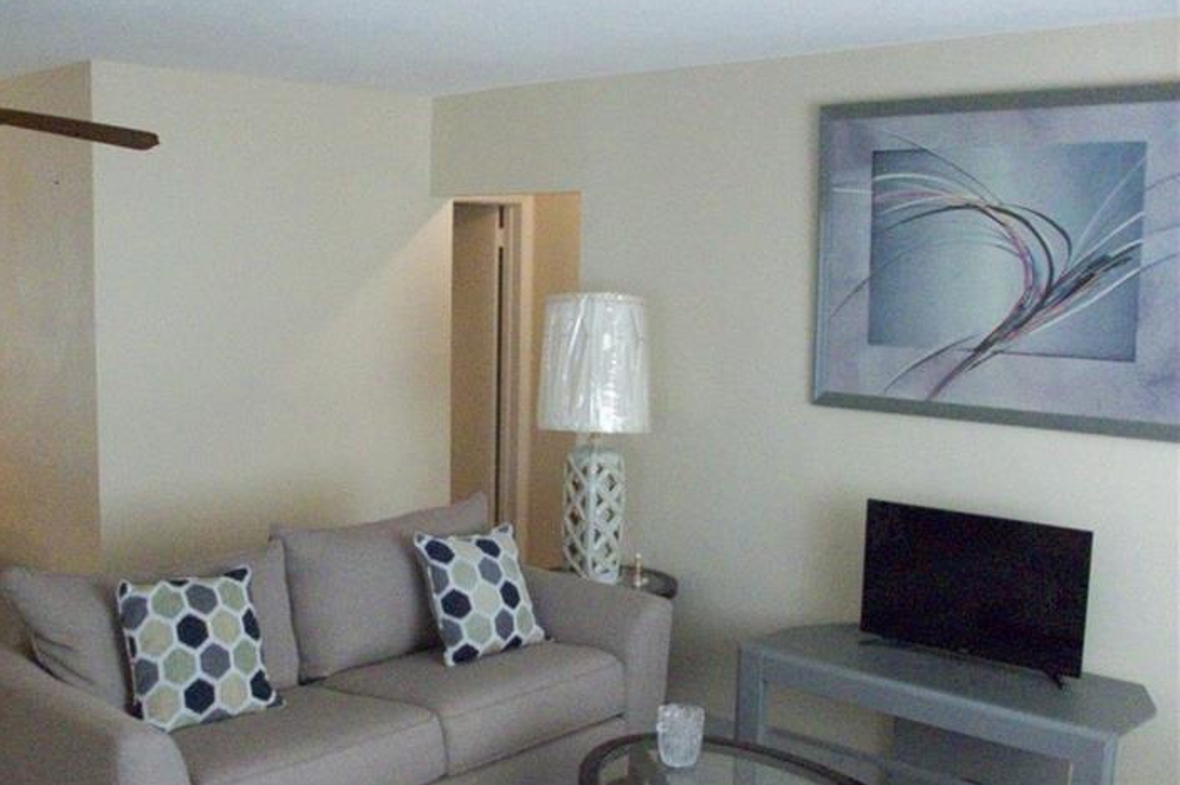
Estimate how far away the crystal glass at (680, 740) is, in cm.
339.4
